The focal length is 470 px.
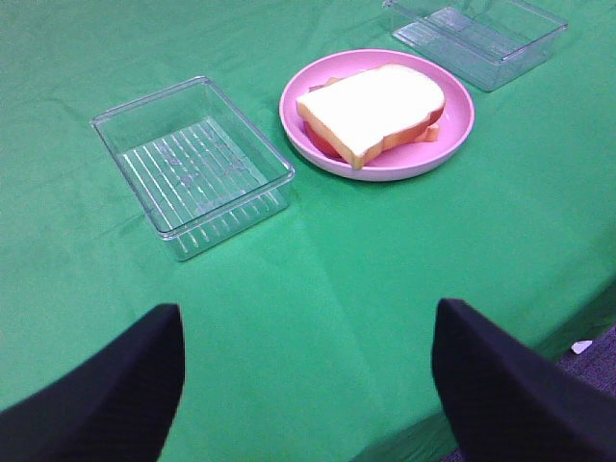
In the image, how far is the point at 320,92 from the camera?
52.1cm

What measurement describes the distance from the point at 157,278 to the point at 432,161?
0.927 feet

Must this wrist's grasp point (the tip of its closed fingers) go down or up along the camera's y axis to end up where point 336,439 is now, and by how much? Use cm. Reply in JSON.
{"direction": "down", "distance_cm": 12.8}

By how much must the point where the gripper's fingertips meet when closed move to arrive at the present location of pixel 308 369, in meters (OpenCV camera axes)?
(0.002, 0.091, 0.246)

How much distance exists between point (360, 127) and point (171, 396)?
1.314 feet

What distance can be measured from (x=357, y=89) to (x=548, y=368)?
47.1 cm

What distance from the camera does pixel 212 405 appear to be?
1.152 ft

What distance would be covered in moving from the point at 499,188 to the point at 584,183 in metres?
0.09

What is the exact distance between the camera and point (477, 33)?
667 millimetres

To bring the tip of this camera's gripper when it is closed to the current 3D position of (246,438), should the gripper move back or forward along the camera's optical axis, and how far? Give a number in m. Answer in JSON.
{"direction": "forward", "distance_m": 0.215}

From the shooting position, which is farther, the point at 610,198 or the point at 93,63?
the point at 93,63

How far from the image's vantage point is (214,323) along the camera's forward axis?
15.48 inches

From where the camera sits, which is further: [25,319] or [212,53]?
[212,53]

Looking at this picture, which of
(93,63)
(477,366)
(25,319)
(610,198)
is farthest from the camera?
(93,63)

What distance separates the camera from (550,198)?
0.47 meters

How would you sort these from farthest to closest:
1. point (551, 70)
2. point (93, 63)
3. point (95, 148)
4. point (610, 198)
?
point (93, 63)
point (551, 70)
point (95, 148)
point (610, 198)

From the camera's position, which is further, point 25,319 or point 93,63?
point 93,63

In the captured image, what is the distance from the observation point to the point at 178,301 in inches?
16.03

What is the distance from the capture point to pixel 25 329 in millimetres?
394

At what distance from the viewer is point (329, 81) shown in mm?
546

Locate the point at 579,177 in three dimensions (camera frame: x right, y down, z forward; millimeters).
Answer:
(279, -33, 490)

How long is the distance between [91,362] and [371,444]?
11.50 inches

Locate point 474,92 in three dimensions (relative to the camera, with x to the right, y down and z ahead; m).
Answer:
(0.207, -0.144, 0.585)

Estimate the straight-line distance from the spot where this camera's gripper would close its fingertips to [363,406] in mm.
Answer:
257

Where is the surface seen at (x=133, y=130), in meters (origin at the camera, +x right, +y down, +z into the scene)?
(-0.189, -0.087, 0.522)

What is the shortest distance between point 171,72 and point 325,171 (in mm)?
274

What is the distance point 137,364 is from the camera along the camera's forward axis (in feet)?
0.30
